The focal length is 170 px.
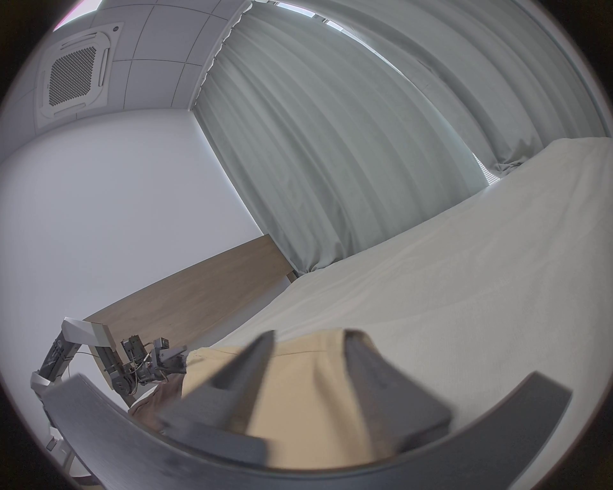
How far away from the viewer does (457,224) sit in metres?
0.446

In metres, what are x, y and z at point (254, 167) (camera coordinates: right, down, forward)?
(-0.424, -0.647, 1.269)

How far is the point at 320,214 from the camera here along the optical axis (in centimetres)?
108.7

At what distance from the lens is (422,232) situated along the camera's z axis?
2.034ft

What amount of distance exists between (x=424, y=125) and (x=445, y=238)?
0.605 meters

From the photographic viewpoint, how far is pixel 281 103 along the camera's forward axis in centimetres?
93.1

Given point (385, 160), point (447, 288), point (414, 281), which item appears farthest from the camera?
point (385, 160)

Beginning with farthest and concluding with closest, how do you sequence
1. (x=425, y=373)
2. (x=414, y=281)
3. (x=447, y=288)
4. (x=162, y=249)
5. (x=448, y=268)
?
1. (x=162, y=249)
2. (x=414, y=281)
3. (x=448, y=268)
4. (x=447, y=288)
5. (x=425, y=373)

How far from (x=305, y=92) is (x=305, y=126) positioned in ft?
0.771

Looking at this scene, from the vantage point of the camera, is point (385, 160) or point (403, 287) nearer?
point (403, 287)

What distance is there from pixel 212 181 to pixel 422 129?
1.624 meters

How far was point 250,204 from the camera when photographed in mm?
1394

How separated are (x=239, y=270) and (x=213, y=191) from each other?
772 millimetres

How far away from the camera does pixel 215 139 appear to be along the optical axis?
54.58 inches

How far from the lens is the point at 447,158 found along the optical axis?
0.588m

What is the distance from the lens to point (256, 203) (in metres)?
1.377

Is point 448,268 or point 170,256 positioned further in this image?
point 170,256

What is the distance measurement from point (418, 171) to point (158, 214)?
65.45 inches

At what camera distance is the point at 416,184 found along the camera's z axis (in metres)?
0.729

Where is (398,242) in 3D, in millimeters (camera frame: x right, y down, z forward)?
(436, -12, 717)

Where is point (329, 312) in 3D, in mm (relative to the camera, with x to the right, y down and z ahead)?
(72, 202, 479)

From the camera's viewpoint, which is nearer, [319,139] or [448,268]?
[448,268]

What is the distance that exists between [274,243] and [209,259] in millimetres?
556
